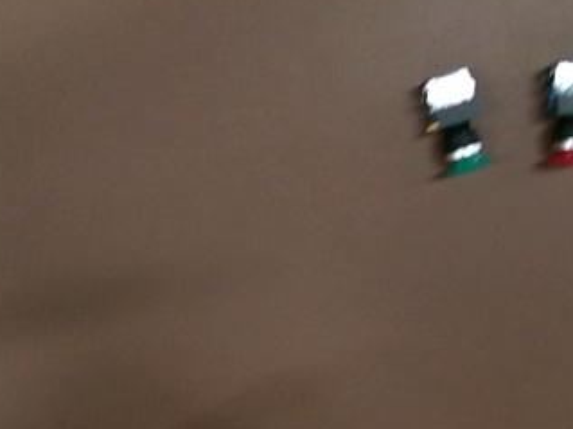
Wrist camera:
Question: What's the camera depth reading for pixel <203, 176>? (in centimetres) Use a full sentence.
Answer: Pixel <203, 176> is at a depth of 59.1 cm.

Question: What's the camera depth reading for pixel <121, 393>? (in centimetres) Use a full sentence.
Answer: Pixel <121, 393> is at a depth of 61.3 cm.

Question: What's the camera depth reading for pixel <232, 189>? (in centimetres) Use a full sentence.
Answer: Pixel <232, 189> is at a depth of 59.2 cm.

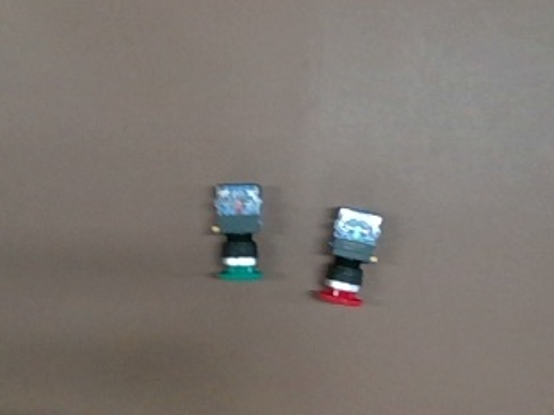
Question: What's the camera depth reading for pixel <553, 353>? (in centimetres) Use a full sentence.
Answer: Pixel <553, 353> is at a depth of 57.8 cm.

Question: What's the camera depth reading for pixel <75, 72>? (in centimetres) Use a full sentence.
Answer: Pixel <75, 72> is at a depth of 57.4 cm.

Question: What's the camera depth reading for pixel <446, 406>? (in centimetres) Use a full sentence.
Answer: Pixel <446, 406> is at a depth of 58.3 cm.

